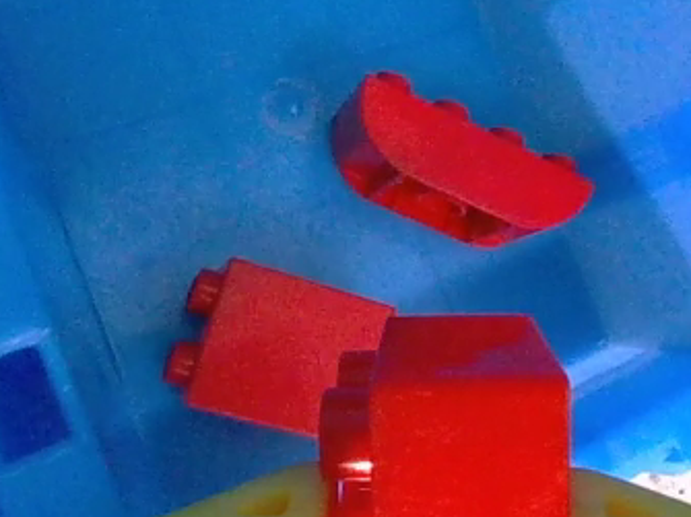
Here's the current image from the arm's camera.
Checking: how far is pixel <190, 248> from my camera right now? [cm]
Pixel <190, 248> sits 20.0 centimeters from the camera.
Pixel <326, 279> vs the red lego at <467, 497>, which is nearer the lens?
Of pixel <326, 279> and the red lego at <467, 497>, the camera is closer to the red lego at <467, 497>.
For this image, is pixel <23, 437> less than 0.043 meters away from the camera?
No
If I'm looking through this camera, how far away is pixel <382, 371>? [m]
Relative to the camera, pixel <382, 371> sits at a depth of 0.082 meters.
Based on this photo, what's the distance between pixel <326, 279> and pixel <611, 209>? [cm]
The vector from pixel <326, 279> to pixel <611, 209> has a length of 7.6 centimeters.
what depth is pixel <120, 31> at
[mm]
Relative to the camera, pixel <120, 31> sits at a depth of 203 millimeters.
